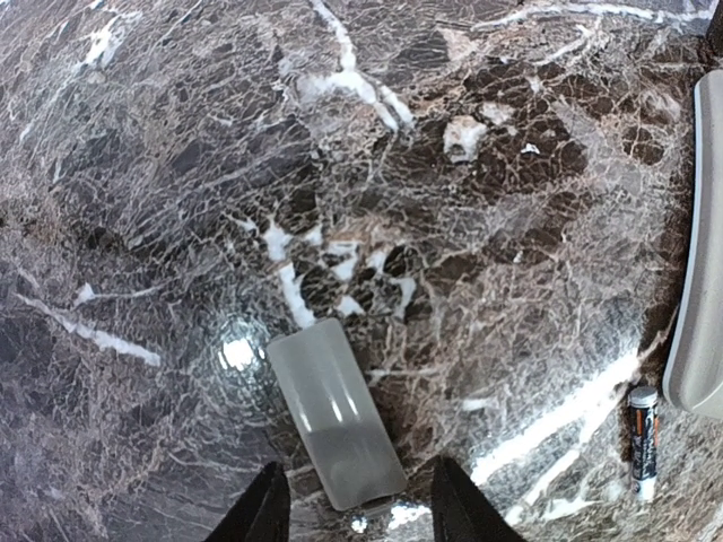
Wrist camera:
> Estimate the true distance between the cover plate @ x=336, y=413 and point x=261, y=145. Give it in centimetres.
8.6 centimetres.
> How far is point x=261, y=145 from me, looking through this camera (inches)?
4.7 inches.
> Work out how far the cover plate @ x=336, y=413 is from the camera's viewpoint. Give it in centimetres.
10.7 centimetres.
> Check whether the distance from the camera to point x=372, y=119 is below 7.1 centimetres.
No.
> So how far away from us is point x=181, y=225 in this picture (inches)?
4.7 inches.
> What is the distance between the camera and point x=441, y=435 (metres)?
0.109 metres.
